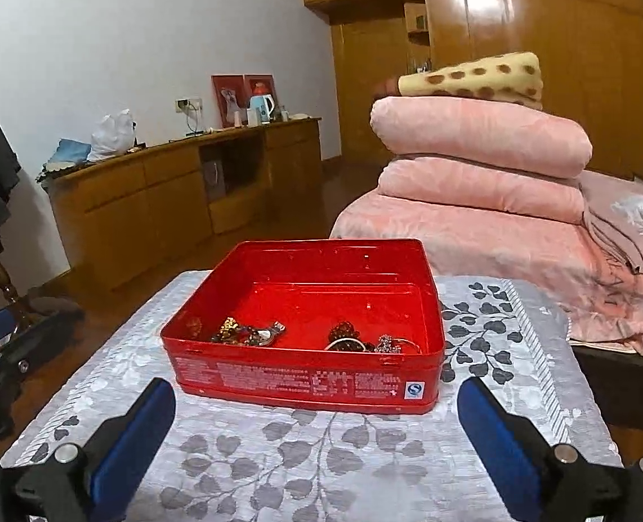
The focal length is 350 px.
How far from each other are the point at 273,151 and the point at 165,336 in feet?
7.41

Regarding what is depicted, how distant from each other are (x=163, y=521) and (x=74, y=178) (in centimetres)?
152.7

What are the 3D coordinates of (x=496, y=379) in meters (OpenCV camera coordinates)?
(0.169, 0.111, 0.286)

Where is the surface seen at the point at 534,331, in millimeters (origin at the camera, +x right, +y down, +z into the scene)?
(246, 77, 340)

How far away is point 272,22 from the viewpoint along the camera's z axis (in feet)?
8.88

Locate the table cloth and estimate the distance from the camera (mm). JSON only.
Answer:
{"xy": [305, 514], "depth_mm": 189}

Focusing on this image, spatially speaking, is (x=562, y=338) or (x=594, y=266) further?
(x=594, y=266)

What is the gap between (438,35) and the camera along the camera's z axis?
8.569 feet

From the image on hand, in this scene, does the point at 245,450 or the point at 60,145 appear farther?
the point at 60,145

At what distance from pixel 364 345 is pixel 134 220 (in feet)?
5.08

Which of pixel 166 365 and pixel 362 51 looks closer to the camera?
pixel 166 365

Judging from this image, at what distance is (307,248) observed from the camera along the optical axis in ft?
1.52

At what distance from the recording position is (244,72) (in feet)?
8.40

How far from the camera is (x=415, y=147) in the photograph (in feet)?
3.07

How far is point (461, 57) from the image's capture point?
8.568ft

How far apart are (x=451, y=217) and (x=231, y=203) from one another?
4.907 ft

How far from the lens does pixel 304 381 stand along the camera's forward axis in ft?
0.87

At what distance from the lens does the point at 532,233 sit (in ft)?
2.48
